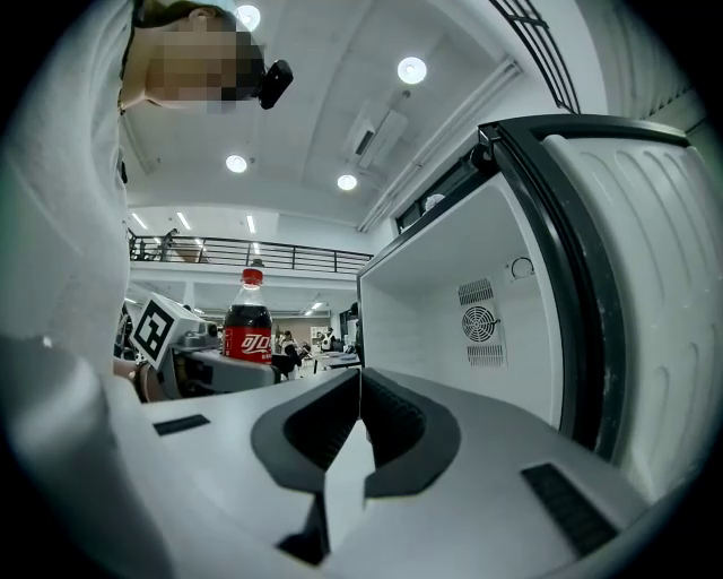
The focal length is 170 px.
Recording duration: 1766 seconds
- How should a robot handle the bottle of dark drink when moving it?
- Grip it gently but firmly around the body and keep it upright without shaking it.
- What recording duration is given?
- The recording duration given is 1766 seconds.
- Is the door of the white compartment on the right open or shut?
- The door is open.
- How far does the round fan vent located at (481, 323) lie from the point of view of this shot?
- 0.34 m
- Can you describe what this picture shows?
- A fisheye view over a gripper's dark jaws shows an empty white compartment with a vent on the right, a red-labelled bottle of dark drink on the left, and a person with a blurred face above, inside a bright, high-ceilinged room.
